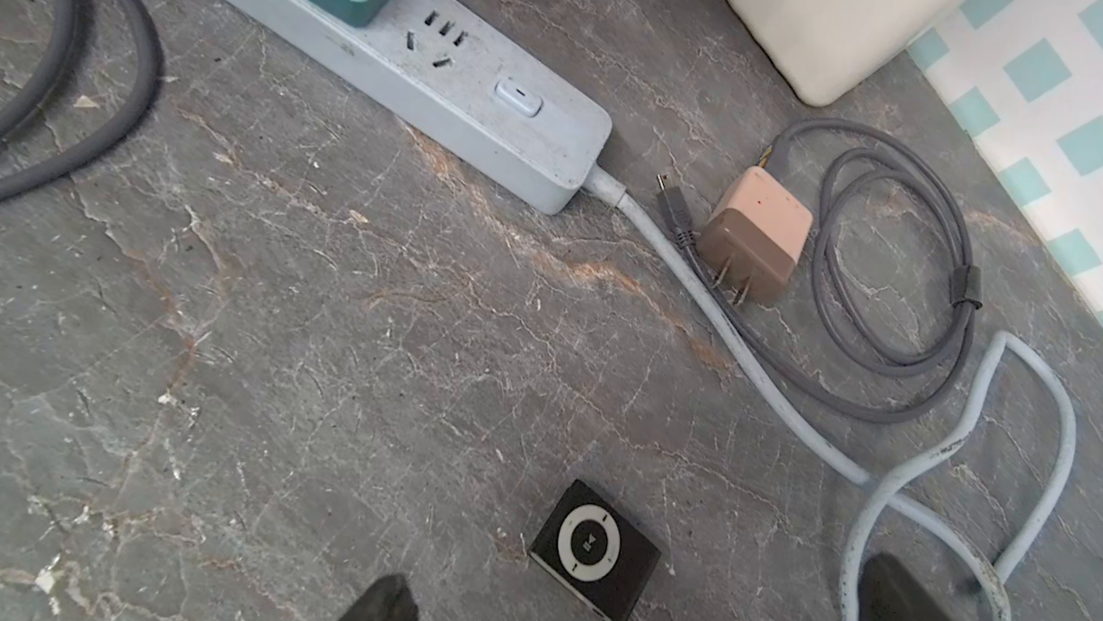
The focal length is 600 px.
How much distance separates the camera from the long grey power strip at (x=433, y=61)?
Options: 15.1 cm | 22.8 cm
22.8 cm
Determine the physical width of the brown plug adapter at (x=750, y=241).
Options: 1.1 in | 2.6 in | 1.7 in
1.7 in
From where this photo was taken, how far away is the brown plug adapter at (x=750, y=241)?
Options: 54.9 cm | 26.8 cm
26.8 cm
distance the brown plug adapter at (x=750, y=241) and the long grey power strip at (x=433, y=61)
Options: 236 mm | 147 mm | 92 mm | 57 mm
147 mm
